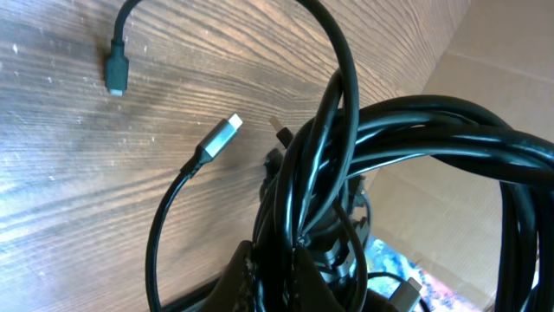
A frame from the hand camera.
Input: Check: point x=418, y=106 nearer than 7 inches to camera?
Output: Yes
Input: Guess how far point x=115, y=80 is from the lens. I need it in inches.
Output: ~6.9 inches
Input: Tell me which of point x=144, y=126 and point x=41, y=26 sits nearer to the lens.
Output: Point x=41, y=26
Input: Estimate the distance from the camera to point x=494, y=23. I need it in inches.
Output: ~29.2 inches
Input: depth of point x=229, y=221
I need it in inches.
Output: ~14.6 inches
Input: What is the depth value of point x=462, y=23? I need it in inches.
Output: ~30.9 inches
Input: Find the real distance, not the image one, between point x=229, y=221 and point x=41, y=26. I need it in inches.
Output: ~11.1 inches
